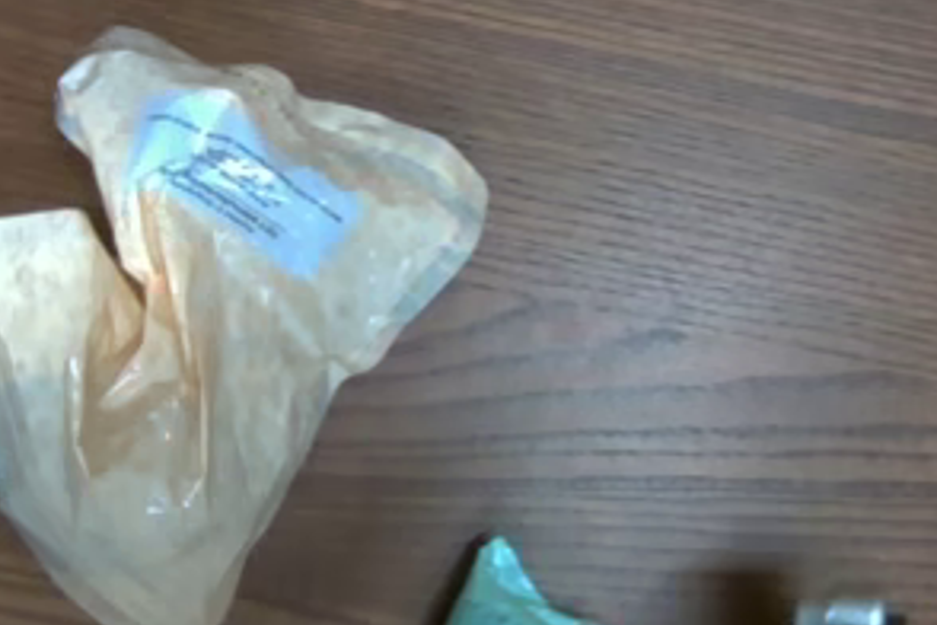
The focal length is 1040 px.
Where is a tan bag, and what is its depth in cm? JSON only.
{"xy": [129, 384], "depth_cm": 30.4}
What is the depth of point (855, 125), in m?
0.374
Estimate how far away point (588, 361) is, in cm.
37.3
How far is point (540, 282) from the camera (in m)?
0.371
